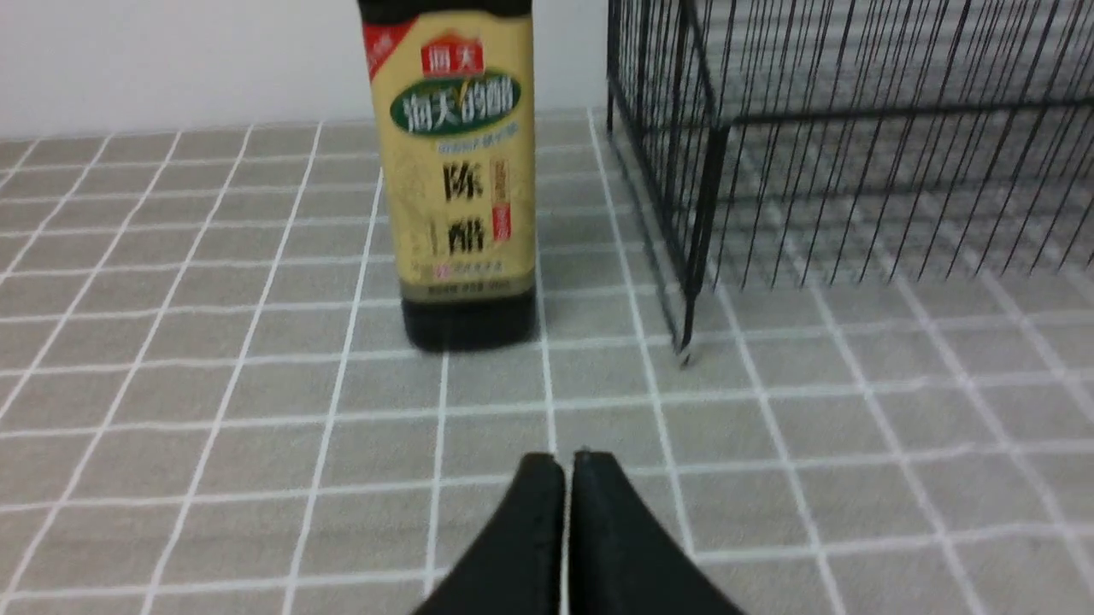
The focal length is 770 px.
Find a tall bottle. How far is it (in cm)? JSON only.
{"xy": [446, 45], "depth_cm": 27.7}
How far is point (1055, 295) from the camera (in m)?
0.41
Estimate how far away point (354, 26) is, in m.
0.52
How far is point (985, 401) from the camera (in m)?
0.35
